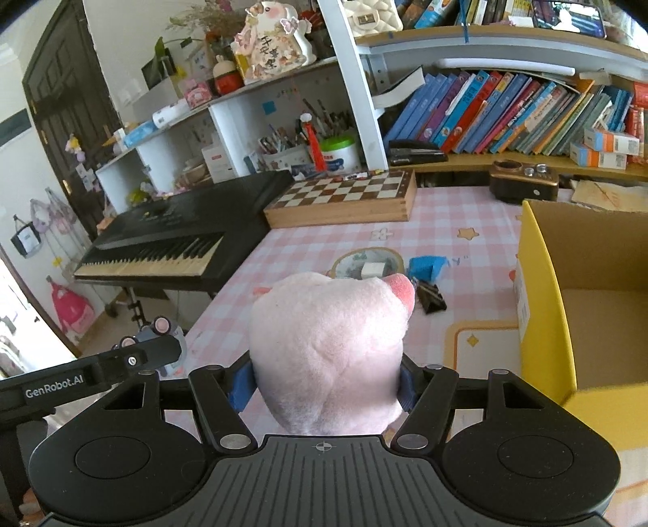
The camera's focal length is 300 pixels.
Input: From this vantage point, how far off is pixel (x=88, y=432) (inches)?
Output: Pixel (x=88, y=432) sits about 1.8 inches away.
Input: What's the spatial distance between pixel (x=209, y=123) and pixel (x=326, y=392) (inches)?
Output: I get 45.0 inches.
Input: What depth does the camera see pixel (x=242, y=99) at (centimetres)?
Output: Its depth is about 77.8 centimetres.
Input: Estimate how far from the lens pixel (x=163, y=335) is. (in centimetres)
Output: 17.5 centimetres or so.
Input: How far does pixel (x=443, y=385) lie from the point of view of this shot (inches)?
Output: Somewhere near 3.1 inches.
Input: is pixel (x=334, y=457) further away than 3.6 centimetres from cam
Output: Yes.
